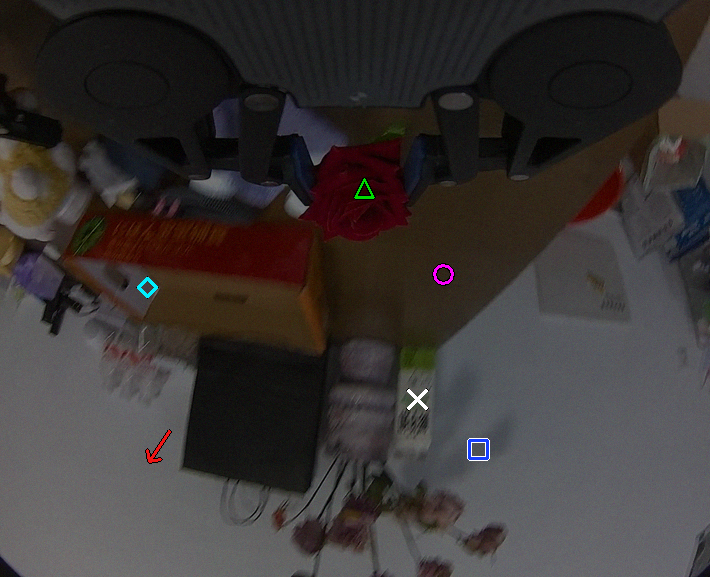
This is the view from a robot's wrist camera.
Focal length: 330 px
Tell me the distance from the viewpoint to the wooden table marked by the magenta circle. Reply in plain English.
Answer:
The wooden table marked by the magenta circle appears at a camera distance of 38.8cm.
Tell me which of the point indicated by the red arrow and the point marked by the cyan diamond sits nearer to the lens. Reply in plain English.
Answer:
Between the point marked by the cyan diamond and the point indicated by the red arrow, the nearer to the camera turns out to be the point marked by the cyan diamond.
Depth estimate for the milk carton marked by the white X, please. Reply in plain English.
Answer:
Measured from the camera, the milk carton marked by the white X is 63.0cm away.
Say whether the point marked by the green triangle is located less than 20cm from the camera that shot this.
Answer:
Yes
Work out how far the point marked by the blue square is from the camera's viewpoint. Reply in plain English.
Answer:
The depth at the point marked by the blue square is 68.2cm.
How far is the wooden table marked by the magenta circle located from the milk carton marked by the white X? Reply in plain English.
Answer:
The wooden table marked by the magenta circle and the milk carton marked by the white X sit about 34.7cm from each other.
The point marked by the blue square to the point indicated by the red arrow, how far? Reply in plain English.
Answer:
The actual distance between the point marked by the blue square and the point indicated by the red arrow is close to 79.2cm.
